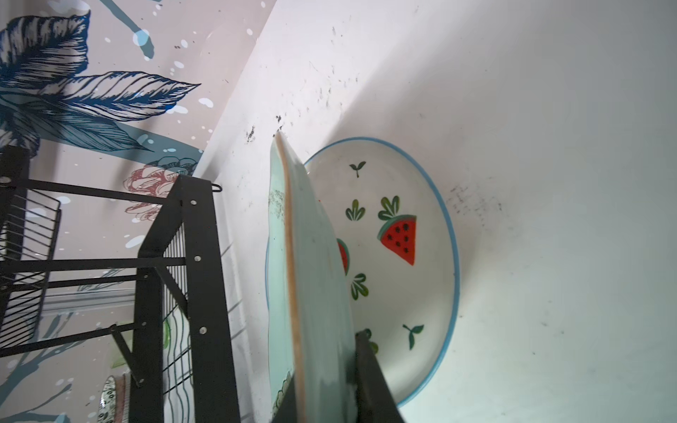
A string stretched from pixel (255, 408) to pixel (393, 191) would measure 31 cm.
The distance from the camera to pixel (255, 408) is 30 cm.
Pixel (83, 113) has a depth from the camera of 44 cm.
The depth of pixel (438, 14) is 20 cm.
